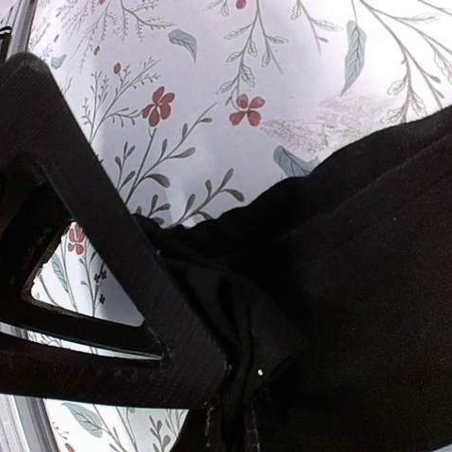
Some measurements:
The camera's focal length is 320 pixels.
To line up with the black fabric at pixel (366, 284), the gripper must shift right.
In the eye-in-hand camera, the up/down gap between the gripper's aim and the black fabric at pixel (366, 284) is 0.037 meters up.
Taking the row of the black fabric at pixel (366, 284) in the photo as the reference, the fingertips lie below it.
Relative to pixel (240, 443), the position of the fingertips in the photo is higher.
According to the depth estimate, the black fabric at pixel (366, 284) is 0.082 meters from the camera.
